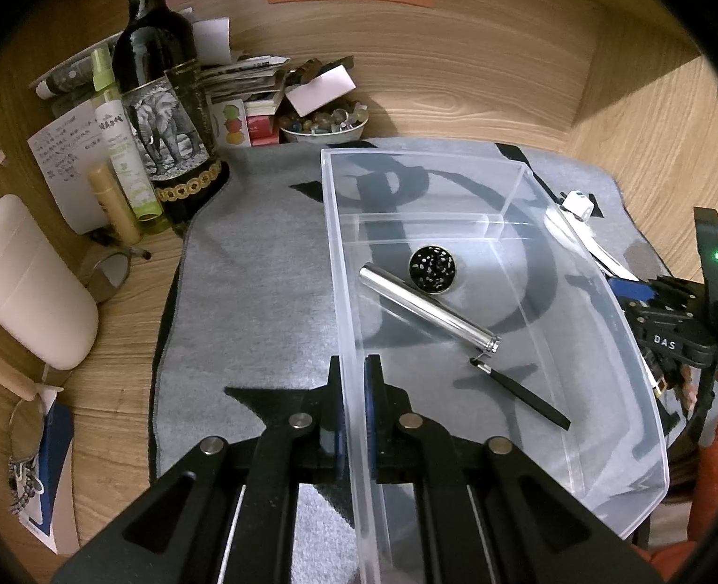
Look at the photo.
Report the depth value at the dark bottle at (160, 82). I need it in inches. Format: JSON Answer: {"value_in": 4.9}
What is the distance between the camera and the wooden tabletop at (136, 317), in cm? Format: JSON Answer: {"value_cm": 19.4}
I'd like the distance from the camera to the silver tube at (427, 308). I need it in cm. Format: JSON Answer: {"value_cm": 18.0}
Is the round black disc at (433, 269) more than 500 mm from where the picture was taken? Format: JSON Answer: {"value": false}
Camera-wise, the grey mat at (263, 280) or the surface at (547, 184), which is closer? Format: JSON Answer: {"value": "grey mat at (263, 280)"}
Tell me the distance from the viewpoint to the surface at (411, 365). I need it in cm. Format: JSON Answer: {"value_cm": 17.4}
